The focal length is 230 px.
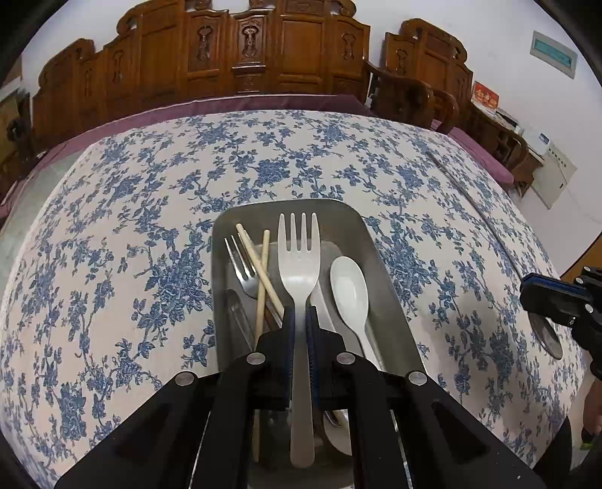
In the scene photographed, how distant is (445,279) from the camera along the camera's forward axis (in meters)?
0.230

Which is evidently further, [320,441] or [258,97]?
[258,97]

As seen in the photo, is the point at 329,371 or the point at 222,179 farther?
the point at 222,179

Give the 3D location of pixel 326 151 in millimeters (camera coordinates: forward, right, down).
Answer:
(361, 43, -177)

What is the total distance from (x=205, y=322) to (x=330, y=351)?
131mm

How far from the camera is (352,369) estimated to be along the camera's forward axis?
7.3cm

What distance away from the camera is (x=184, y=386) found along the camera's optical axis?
0.062 meters

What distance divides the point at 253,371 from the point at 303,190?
0.250 metres

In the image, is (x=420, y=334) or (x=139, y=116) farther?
(x=139, y=116)

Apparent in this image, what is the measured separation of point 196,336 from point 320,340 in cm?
12.6

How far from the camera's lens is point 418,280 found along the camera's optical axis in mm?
226

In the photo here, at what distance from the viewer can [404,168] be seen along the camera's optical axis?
36.5cm

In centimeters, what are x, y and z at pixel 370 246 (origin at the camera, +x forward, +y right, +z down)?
(18.0, 5.6, -0.8)

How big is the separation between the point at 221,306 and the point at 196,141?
340 mm

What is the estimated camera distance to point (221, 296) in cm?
16.1

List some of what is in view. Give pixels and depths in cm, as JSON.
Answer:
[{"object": "blue-flowered white cloth", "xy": [151, 211], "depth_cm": 24.5}, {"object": "grey rectangular metal tray", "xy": [385, 279], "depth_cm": 16.6}, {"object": "white plastic fork", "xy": [298, 255], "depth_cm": 15.2}]

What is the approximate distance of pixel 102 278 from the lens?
0.183 m

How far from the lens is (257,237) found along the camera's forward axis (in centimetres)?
21.6
